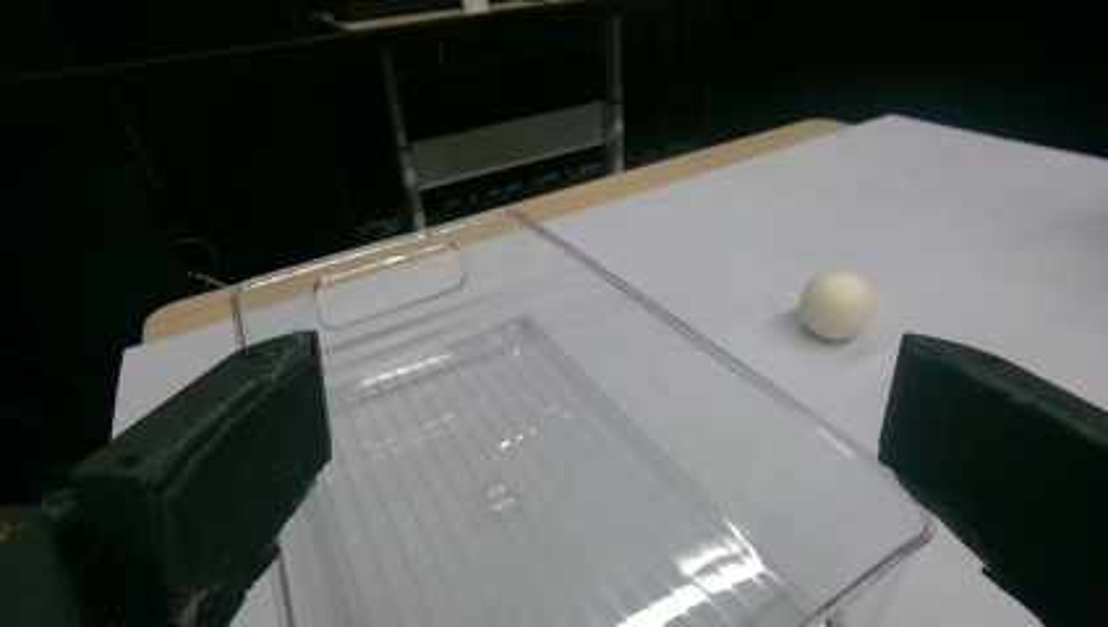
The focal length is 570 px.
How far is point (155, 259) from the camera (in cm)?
115.2
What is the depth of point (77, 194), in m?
1.041
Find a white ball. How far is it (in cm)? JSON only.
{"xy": [837, 296], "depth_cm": 31.4}
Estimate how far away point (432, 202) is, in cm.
210.0
